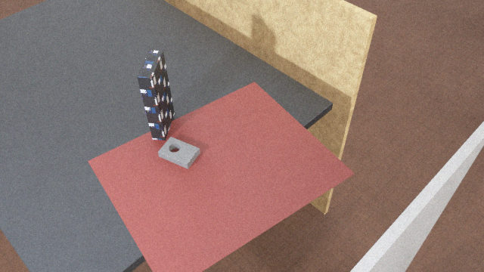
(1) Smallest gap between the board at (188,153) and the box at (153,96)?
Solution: ~1.5 cm.
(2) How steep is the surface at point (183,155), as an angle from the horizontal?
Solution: ~0°.
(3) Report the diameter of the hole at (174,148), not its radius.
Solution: ~2.8 cm.
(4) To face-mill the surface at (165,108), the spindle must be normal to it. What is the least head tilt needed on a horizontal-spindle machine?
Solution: ~0°.
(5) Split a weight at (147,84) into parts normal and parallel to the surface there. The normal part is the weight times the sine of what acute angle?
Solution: ~0°.
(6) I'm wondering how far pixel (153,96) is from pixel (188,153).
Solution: ~16.4 cm.
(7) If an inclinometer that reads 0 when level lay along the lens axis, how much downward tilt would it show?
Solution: ~48°.
